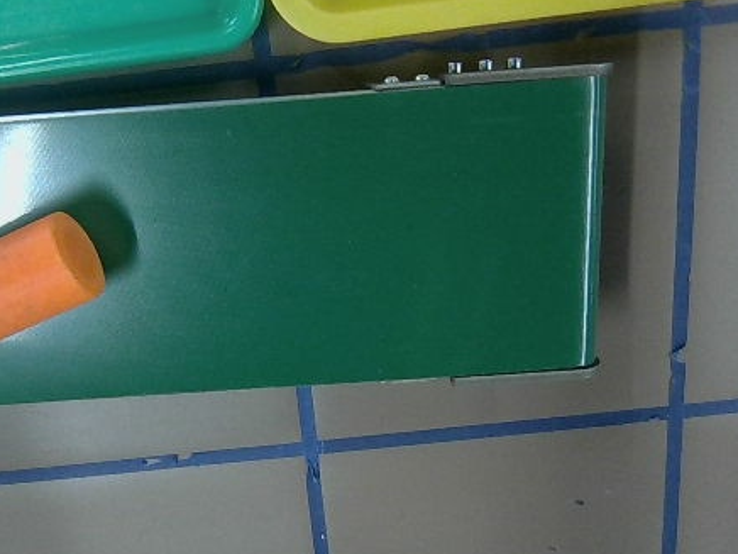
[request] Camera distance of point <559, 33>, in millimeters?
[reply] The z-distance from the camera to point <559, 33> is 448 mm.
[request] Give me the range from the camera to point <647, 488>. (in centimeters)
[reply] Relative to the camera, point <647, 488> sits at a depth of 53.2 cm.
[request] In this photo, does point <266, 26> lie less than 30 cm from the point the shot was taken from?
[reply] no
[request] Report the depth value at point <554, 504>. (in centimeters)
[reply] Point <554, 504> has a depth from the camera of 53.2 cm.
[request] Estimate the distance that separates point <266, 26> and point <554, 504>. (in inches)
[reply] The real-world distance between point <266, 26> and point <554, 504> is approximately 14.0 in.
